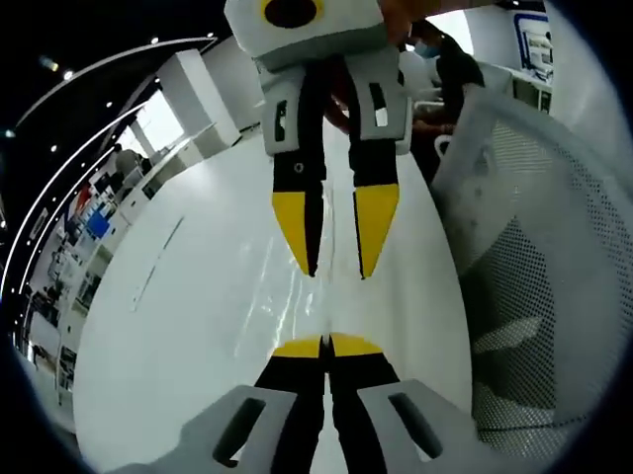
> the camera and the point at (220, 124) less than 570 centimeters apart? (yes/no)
Yes
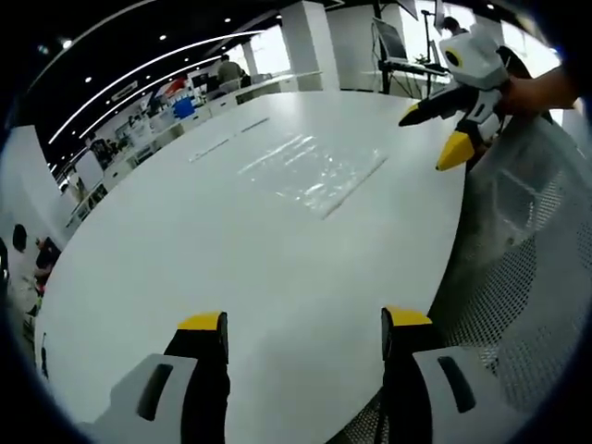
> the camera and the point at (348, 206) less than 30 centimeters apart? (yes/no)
Yes
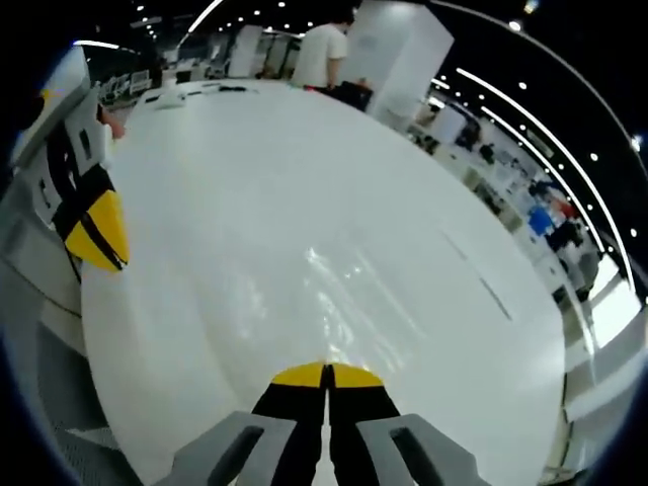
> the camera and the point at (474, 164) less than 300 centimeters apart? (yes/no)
Yes
